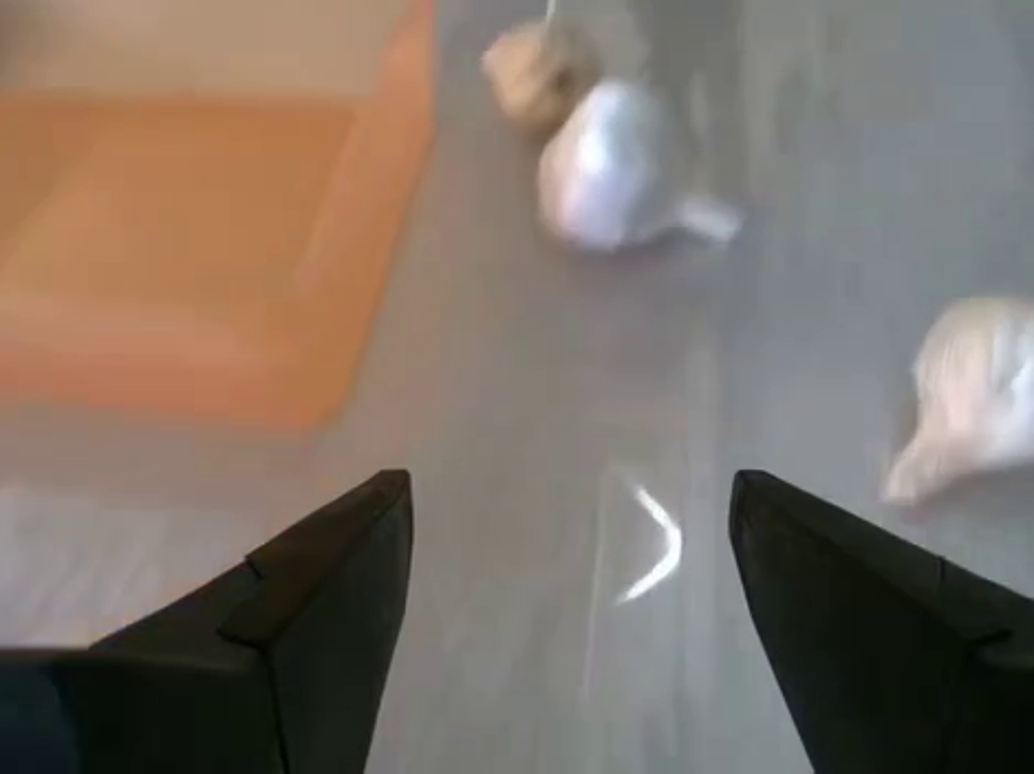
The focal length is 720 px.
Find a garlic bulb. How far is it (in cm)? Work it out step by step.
Position in the image: (1013, 378)
Edge pixels: (954, 306), (1009, 466)
Size in pixels = √((1009 − 954)² + (466 − 306)²) = 169 px
Physical size ≈ 4.4 cm
Depth = focal length × physical size ÷ size in pixels = 720 × 4.4 ÷ 169 = 18.7 cm
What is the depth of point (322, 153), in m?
0.299
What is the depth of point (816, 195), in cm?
26.6
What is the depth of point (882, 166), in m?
0.272
